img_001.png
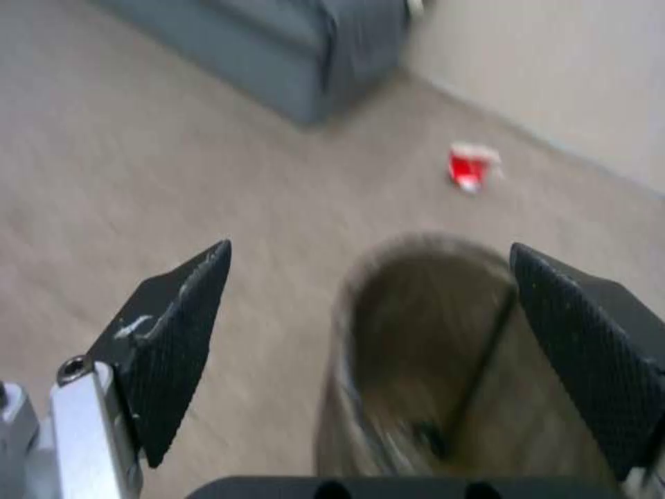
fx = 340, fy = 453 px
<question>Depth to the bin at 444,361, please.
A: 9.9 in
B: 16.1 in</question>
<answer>B: 16.1 in</answer>
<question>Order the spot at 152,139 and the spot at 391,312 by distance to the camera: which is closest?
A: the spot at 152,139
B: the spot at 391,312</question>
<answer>B: the spot at 391,312</answer>
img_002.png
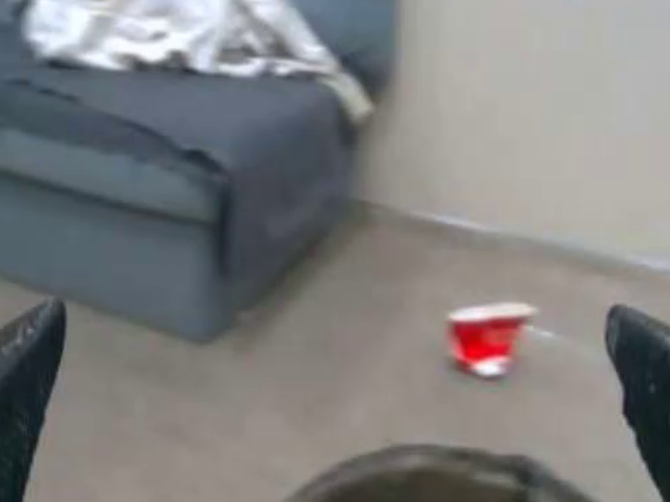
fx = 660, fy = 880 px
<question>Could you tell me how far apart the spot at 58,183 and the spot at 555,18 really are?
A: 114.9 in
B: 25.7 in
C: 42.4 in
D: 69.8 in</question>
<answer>C: 42.4 in</answer>
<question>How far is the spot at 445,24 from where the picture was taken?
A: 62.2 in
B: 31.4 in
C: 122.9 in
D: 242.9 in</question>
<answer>A: 62.2 in</answer>
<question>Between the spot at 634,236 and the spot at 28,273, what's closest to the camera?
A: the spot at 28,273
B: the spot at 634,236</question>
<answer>A: the spot at 28,273</answer>
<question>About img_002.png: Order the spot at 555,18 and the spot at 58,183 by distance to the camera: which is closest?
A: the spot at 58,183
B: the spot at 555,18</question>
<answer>A: the spot at 58,183</answer>
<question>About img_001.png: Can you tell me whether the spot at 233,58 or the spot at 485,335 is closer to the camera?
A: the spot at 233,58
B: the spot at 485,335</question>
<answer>B: the spot at 485,335</answer>
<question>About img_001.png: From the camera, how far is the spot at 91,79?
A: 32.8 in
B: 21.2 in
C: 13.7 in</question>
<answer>A: 32.8 in</answer>
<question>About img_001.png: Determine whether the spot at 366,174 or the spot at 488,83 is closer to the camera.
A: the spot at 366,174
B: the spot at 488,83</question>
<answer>A: the spot at 366,174</answer>
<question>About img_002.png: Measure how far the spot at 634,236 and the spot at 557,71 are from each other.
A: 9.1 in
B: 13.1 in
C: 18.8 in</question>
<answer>B: 13.1 in</answer>
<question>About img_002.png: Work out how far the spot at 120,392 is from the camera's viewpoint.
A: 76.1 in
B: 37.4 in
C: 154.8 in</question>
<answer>B: 37.4 in</answer>
